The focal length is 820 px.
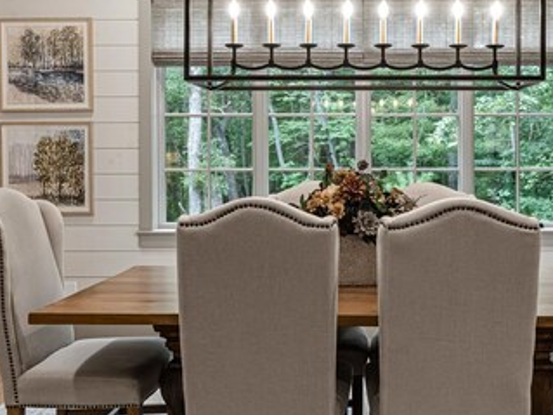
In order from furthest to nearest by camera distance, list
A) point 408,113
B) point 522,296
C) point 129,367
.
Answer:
point 408,113
point 129,367
point 522,296

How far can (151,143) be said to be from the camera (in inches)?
209

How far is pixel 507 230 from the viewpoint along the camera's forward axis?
2.23 m

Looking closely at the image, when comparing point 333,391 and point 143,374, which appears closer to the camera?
point 333,391

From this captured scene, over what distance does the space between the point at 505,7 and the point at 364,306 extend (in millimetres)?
3168

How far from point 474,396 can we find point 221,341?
0.75 m

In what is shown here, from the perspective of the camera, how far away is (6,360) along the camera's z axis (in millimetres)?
2844

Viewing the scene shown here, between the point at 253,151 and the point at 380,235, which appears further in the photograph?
the point at 253,151

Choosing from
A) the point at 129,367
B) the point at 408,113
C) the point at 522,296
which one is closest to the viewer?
the point at 522,296

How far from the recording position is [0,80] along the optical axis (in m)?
5.39

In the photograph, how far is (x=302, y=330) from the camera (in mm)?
2358

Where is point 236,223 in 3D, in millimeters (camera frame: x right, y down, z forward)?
(-108, 43, 2304)

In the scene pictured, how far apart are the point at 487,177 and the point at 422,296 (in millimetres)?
3086

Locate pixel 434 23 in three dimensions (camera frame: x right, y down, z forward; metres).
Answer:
(0.97, -1.13, 4.92)

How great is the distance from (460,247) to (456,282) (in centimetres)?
10

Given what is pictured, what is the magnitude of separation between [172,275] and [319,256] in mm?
1305

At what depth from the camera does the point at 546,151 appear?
16.9 ft

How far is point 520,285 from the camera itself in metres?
2.26

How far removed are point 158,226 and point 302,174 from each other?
38.7 inches

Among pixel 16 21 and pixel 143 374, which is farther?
pixel 16 21

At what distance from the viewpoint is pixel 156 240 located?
17.4 ft

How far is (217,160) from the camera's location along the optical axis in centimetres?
537

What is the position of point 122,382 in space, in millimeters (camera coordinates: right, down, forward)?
(-501, 575, 2782)
